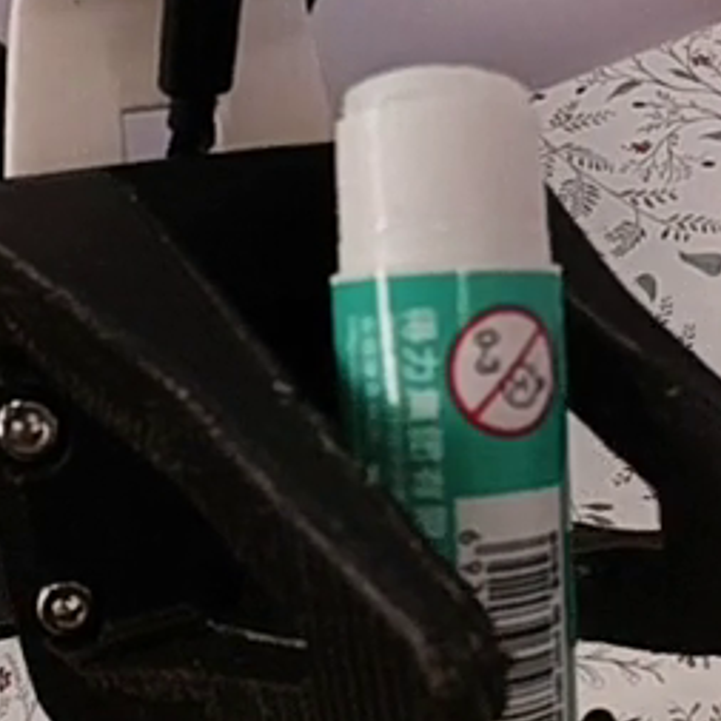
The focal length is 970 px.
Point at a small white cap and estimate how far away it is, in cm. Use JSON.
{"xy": [440, 172], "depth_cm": 7.8}
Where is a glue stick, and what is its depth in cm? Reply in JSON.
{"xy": [445, 286], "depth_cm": 7.6}
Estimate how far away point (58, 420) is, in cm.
9.5
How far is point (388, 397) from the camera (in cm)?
7.6
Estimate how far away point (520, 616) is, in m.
0.076
